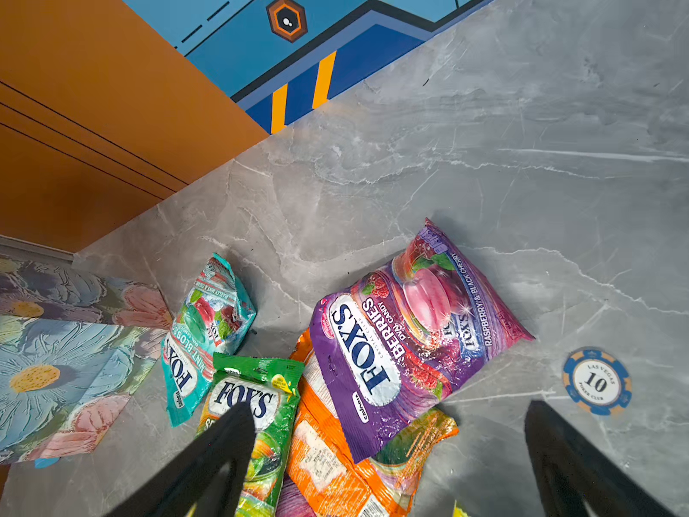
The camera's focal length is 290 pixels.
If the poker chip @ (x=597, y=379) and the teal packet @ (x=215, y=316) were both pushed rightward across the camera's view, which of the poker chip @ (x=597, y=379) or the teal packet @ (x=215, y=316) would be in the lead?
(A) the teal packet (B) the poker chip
(B)
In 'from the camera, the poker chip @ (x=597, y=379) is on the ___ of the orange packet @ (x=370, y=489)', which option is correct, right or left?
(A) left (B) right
(B)
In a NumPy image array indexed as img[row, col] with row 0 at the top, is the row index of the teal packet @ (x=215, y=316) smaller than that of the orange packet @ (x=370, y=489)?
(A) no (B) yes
(B)
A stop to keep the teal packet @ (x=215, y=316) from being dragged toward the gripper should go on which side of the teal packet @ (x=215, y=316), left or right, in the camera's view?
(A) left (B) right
(B)
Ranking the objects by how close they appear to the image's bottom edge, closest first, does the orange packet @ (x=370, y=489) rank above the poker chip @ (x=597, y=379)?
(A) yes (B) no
(A)
